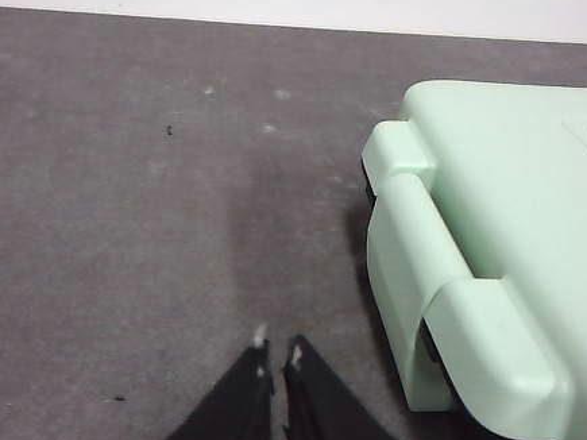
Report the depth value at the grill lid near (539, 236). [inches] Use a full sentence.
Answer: The distance from the camera to the grill lid near (539, 236) is 8.7 inches.
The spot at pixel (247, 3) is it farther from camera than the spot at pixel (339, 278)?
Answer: yes
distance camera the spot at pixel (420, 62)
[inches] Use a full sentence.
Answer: The range from the camera to the spot at pixel (420, 62) is 24.9 inches.
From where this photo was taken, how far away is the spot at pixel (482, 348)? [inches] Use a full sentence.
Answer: As far as I can tell, the spot at pixel (482, 348) is 7.4 inches from the camera.
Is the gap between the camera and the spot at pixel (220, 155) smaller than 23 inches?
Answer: yes
